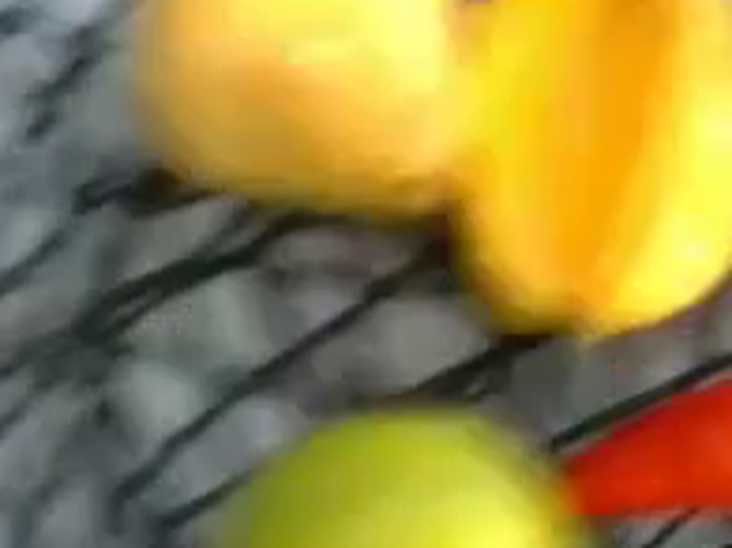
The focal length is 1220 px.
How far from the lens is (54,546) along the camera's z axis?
278 millimetres

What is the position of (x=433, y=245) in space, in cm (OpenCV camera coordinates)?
(1.6, -0.6, 30.7)

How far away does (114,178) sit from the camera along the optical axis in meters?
0.313

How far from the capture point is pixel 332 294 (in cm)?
30.2

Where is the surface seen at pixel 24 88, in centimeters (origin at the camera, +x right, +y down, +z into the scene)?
(-8.9, -4.8, 32.2)

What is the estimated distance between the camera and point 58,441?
0.287 metres

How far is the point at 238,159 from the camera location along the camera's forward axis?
26.5 centimetres

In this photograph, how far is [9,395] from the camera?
290 millimetres

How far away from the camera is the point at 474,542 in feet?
0.651

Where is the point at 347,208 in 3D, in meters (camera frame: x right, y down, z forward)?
(-0.005, -0.014, 0.283)

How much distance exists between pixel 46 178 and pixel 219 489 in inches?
3.64

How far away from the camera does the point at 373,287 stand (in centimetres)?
30.3

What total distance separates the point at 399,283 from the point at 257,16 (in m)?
0.083

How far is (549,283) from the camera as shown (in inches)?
9.86
